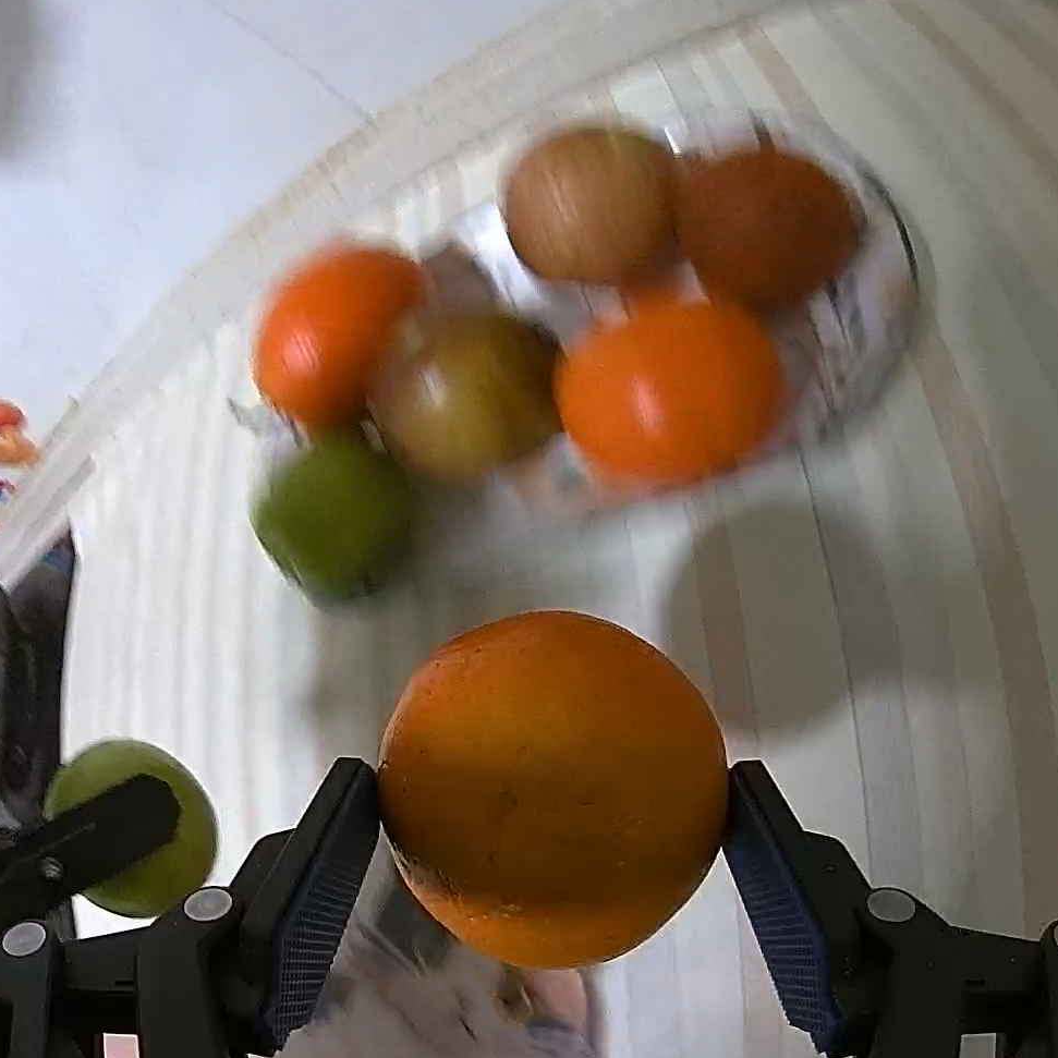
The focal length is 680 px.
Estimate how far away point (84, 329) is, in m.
0.38
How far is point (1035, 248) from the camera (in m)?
0.15
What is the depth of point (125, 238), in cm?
31.4
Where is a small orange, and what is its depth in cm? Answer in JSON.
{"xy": [669, 396], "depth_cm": 15.1}
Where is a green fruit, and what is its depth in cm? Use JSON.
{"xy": [336, 519], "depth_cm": 21.7}
